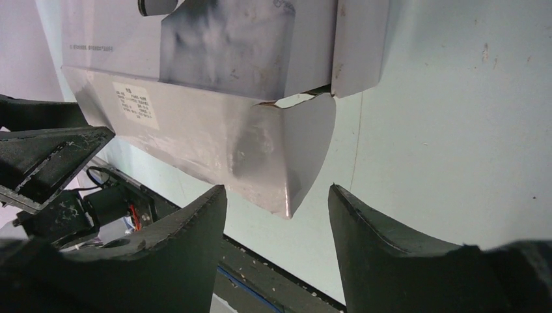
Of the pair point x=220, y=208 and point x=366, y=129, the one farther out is point x=366, y=129.
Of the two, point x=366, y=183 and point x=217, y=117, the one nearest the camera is point x=217, y=117.
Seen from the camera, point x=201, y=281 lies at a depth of 98 mm.
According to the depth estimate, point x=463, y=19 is 148 mm from the camera.
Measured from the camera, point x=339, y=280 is 262 mm away.
